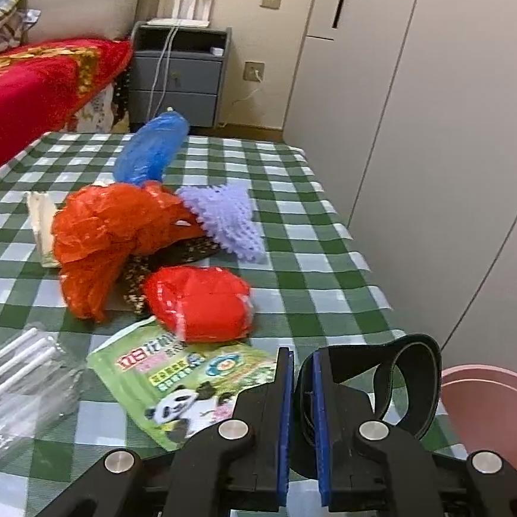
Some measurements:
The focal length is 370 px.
nearer the camera, the looped black elastic strap or the big red bag at pixel <203, 304>: The looped black elastic strap.
farther item, the pink bin vs the panda: The pink bin.
the big red bag at pixel <203, 304> breadth: 7.5 cm.
